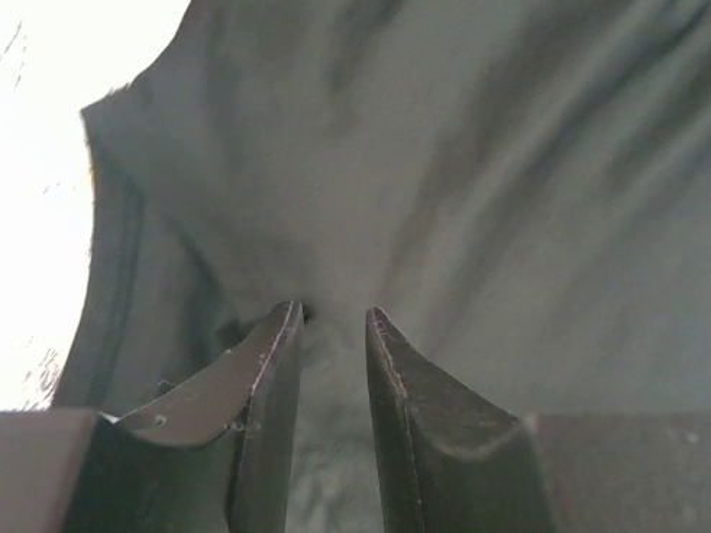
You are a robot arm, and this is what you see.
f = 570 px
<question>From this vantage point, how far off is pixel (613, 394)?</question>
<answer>23.4 cm.</answer>
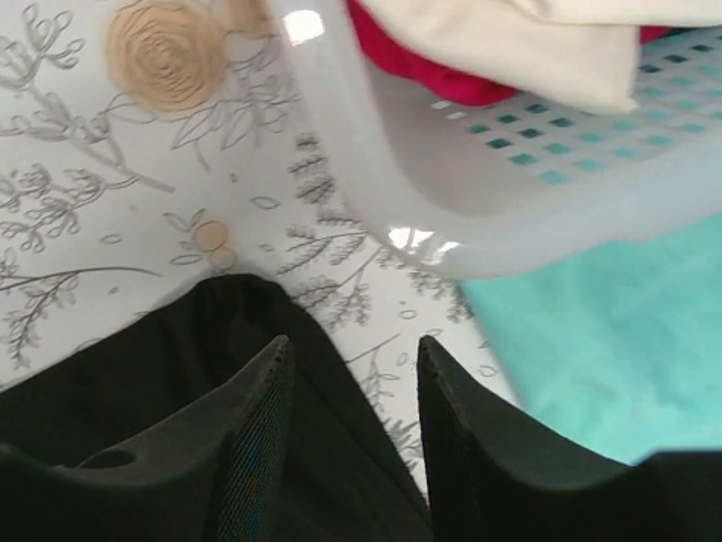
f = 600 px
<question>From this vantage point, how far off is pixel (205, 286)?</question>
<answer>22.7 cm.</answer>
